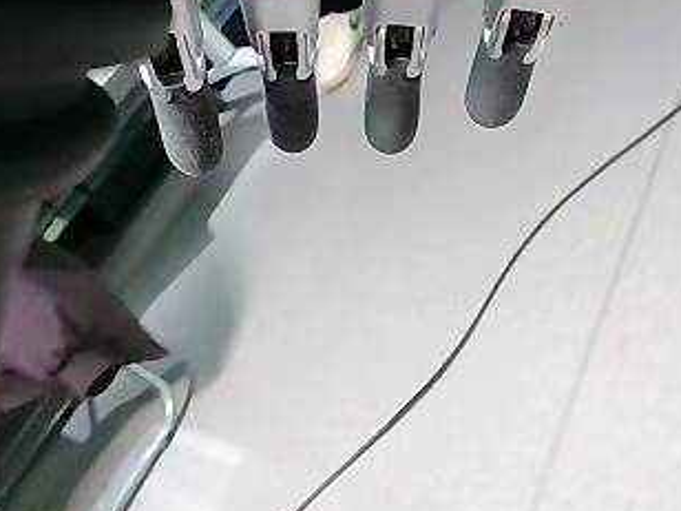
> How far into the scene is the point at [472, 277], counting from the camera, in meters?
Roughly 0.805 m.
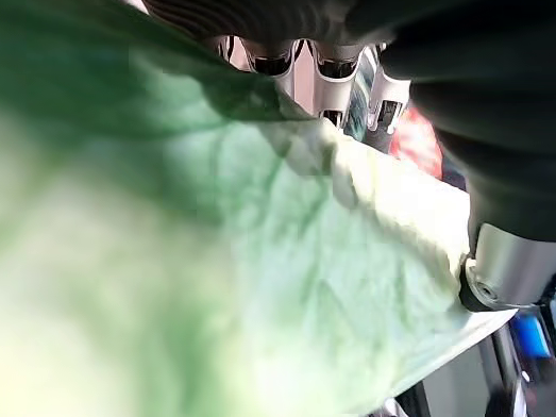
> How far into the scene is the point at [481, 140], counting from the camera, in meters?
Roughly 0.055 m.
